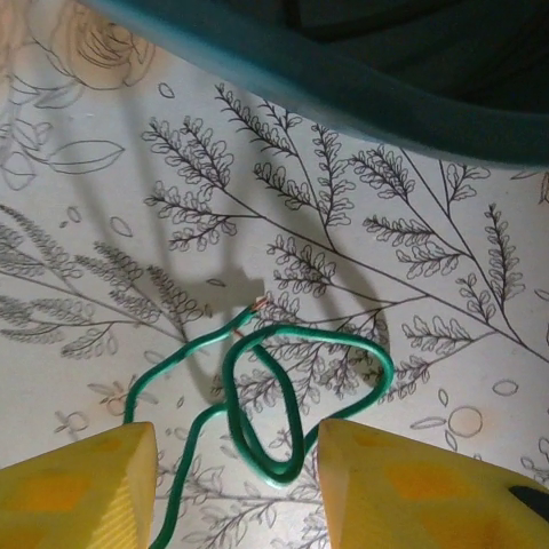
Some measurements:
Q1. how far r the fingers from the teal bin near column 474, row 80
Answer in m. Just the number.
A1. 0.100

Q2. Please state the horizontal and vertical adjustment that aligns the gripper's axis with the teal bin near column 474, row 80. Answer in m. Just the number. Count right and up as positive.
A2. (0.056, 0.069)

